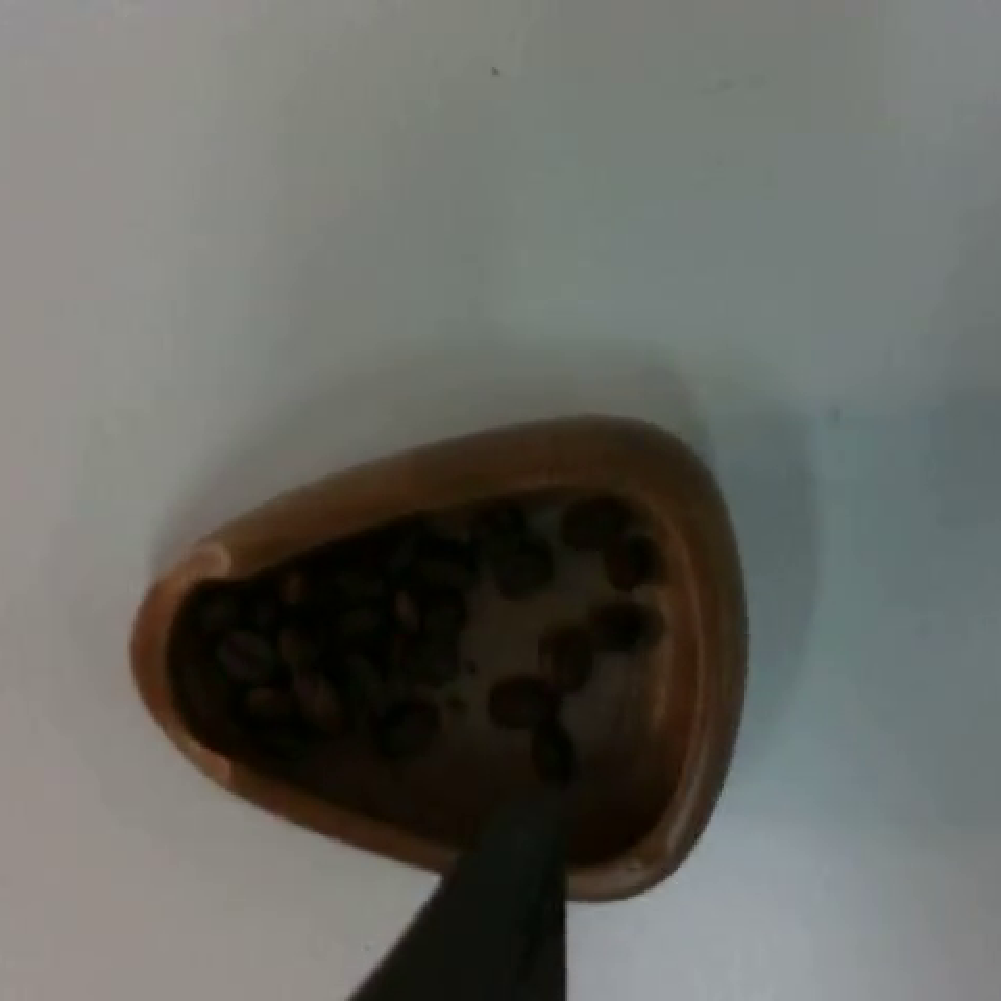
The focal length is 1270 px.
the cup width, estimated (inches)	3.6
